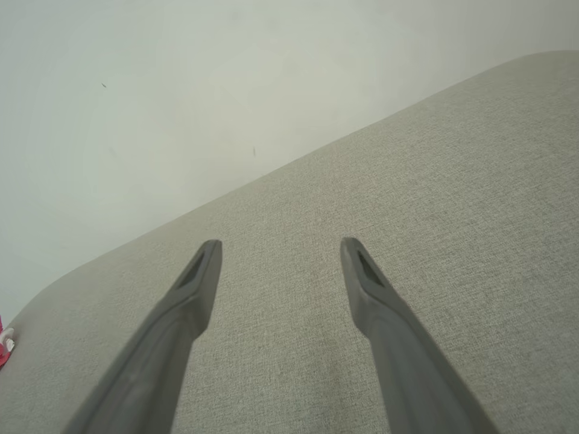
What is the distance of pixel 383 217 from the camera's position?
25.0cm

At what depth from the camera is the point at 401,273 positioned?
202 millimetres

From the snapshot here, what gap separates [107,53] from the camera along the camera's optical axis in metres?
0.547

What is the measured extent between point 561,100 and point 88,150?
2.558 feet

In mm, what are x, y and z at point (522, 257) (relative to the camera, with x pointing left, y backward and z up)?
(-142, -173, -25)

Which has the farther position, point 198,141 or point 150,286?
point 198,141

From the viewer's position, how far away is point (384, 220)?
9.67 inches

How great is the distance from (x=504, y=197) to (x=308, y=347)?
0.177 m

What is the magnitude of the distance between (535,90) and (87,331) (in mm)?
562

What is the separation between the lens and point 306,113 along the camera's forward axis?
1.958ft

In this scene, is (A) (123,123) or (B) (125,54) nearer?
(B) (125,54)

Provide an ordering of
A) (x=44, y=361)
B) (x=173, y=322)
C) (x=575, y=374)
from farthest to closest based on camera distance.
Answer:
(x=44, y=361) → (x=575, y=374) → (x=173, y=322)

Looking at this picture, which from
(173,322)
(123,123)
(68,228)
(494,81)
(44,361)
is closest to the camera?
(173,322)

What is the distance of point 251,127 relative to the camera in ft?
2.005

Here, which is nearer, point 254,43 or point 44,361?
point 44,361

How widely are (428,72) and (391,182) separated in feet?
1.300

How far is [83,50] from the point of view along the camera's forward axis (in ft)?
1.785

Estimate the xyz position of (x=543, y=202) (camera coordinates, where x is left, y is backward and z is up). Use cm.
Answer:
(-17.1, -19.3, 1.0)

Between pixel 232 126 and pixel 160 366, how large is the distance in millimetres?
595

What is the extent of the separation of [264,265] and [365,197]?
116 mm

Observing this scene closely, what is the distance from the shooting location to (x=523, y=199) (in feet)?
0.660

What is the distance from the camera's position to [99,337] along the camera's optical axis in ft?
1.005

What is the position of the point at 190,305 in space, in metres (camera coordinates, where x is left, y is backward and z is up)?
(0.028, -0.081, -0.025)
